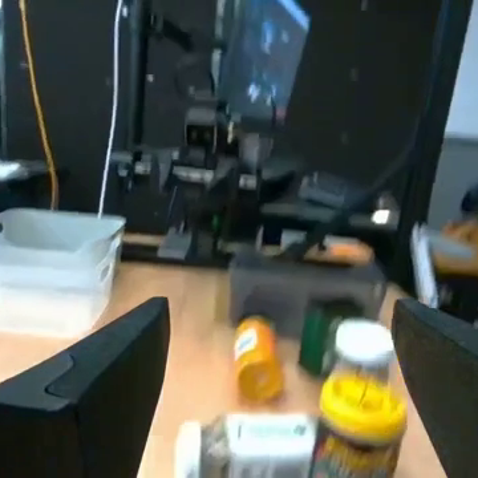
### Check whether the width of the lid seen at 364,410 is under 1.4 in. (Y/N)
N

